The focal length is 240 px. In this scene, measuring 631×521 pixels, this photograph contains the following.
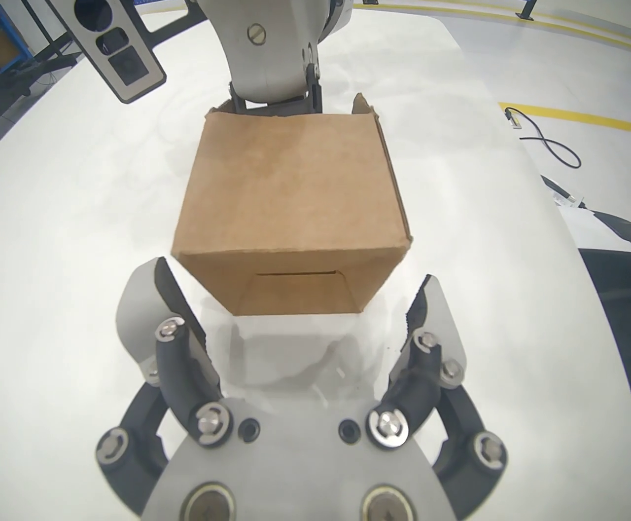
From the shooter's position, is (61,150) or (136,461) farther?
(61,150)

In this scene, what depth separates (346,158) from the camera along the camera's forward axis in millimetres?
102

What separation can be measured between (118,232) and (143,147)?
103 millimetres

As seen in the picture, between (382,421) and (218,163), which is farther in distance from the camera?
(218,163)

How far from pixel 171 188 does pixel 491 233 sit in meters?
0.266

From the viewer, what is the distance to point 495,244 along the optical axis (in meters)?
0.174

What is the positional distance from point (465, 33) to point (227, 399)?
2733 millimetres

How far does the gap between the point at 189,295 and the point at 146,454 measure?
4.08 inches

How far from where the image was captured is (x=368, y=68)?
0.297 metres

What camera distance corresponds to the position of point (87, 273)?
0.540ft

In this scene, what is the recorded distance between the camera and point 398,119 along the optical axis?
0.246m

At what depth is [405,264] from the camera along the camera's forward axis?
0.166 m

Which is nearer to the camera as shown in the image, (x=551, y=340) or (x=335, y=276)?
(x=335, y=276)

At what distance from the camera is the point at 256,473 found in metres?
0.051

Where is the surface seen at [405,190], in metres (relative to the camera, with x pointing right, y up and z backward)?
(0.089, 0.063, -0.199)

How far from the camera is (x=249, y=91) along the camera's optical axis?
0.382 ft

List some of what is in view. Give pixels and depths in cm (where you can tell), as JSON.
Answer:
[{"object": "thin black cable", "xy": [547, 143]}, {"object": "carton", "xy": [291, 197], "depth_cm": 9.2}]

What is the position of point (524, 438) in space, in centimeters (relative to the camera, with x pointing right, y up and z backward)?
(12.1, -9.4, -11.5)
